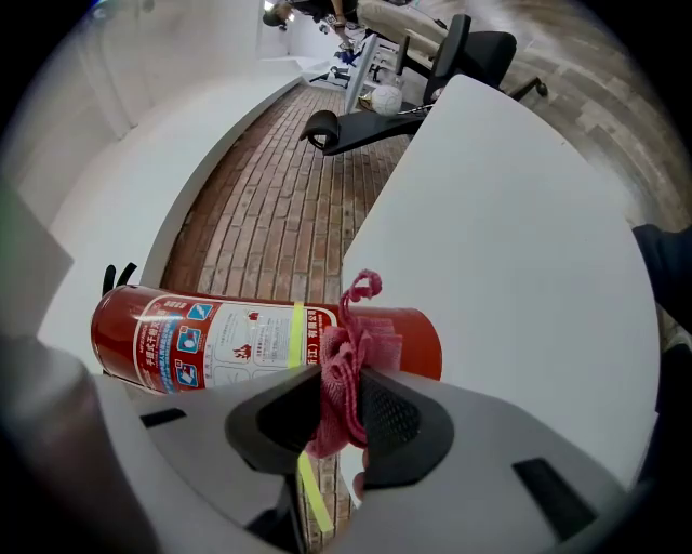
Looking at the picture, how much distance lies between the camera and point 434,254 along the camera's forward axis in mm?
178

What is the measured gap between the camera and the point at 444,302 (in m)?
0.158

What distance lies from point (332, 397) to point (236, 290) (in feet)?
1.844

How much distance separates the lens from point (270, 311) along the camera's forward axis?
14.2 centimetres

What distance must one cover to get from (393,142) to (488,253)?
1607 millimetres

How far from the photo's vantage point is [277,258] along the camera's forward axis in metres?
0.584

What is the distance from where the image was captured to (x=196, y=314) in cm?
11.5

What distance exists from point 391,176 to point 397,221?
107 millimetres

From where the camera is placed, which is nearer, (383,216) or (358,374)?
(358,374)

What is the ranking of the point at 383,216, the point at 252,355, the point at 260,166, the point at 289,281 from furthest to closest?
the point at 260,166, the point at 289,281, the point at 383,216, the point at 252,355

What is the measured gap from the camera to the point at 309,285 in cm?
58.4

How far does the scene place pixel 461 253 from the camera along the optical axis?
141mm

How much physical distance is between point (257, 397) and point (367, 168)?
115.0 cm

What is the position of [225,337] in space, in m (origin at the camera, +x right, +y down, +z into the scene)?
(-0.093, 0.041, 0.111)

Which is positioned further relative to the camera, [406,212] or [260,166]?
[260,166]

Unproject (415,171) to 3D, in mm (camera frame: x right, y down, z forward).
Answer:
(114, -178, 212)

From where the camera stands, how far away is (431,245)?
182 mm
